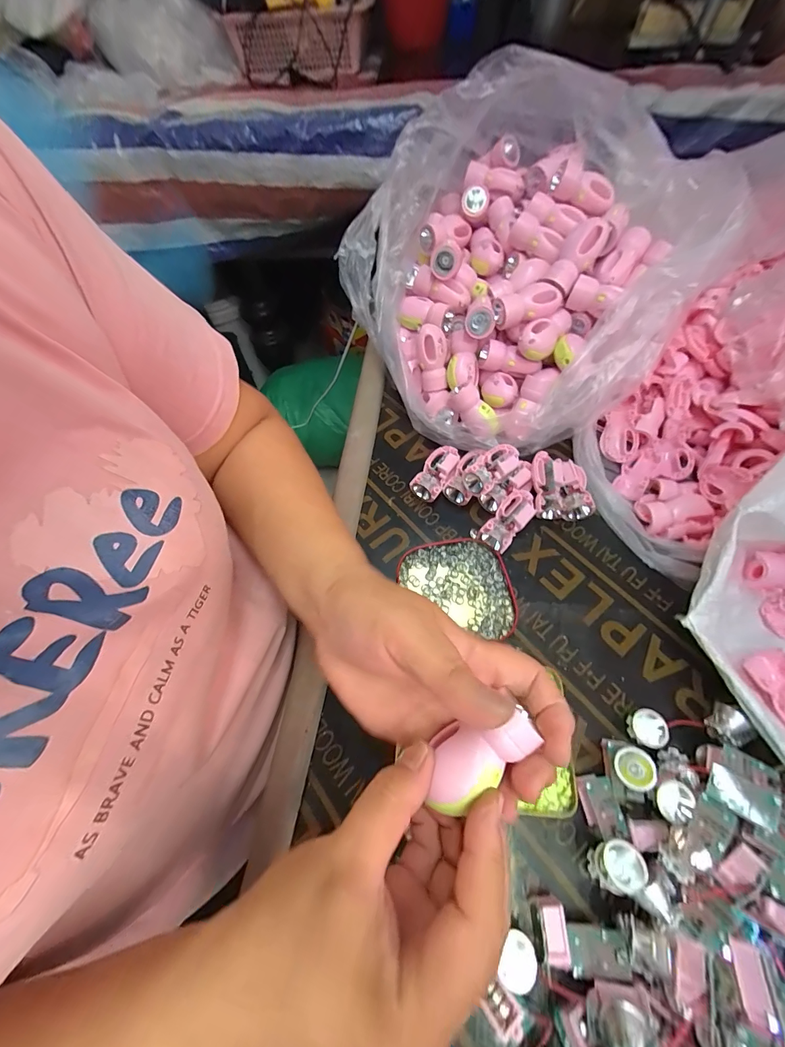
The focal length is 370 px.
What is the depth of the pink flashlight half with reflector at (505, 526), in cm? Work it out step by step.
Opposite edges: (531, 493), (488, 546)
Real span ≈ 6.7 cm
Apparent span = sqrt((531 - 488)^2 + (546 - 493)^2) = 68 px
Distance from the camera = focal length * real span / apparent span = 370 * 6.7 / 68 = 36.5 cm
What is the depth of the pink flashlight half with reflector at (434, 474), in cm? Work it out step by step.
Opposite edges: (454, 447), (418, 498)
Real span ≈ 6.7 cm
Apparent span = sqrt((454 - 418)^2 + (498 - 447)^2) = 62 px
Distance from the camera = focal length * real span / apparent span = 370 * 6.7 / 62 = 40.0 cm
